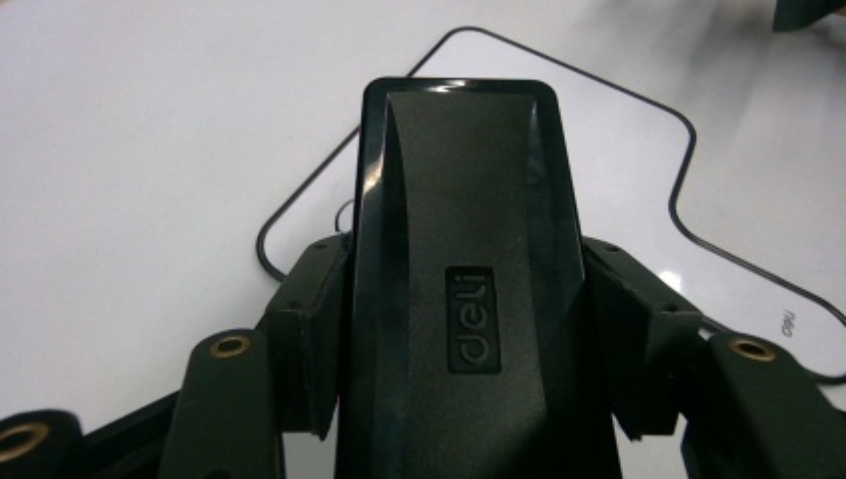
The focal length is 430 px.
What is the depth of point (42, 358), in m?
0.17
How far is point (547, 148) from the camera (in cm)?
9.2
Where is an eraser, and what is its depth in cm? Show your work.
Pixel: (469, 280)
Endpoints: (350, 277), (583, 280)
Span in pixels = sqrt((583 - 350)^2 + (280 - 277)^2) = 233 px
True span ≈ 4.3 cm
Depth = focal length * true span / span in pixels = 430 * 4.3 / 233 = 7.9 cm
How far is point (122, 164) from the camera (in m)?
0.22
